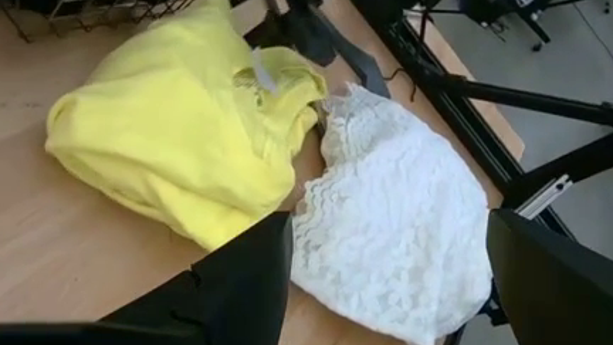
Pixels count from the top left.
### What's the camera's distance to the surface at 605,260?
(A) 3.6 centimetres
(B) 7.4 centimetres
(C) 0.8 centimetres
(D) 1.7 centimetres
(B) 7.4 centimetres

### distance camera the surface at 144,4
(A) 12.1 centimetres
(B) 23.5 centimetres
(C) 89.5 centimetres
(D) 45.9 centimetres
(D) 45.9 centimetres

### Between the surface at 144,4 and the surface at 83,58, how far is it?
(A) 8.7 centimetres
(B) 17.7 centimetres
(A) 8.7 centimetres

### Compute the depth difference, the surface at 447,119 minus the surface at 90,223.
(A) 35.1 centimetres
(B) 17.7 centimetres
(A) 35.1 centimetres

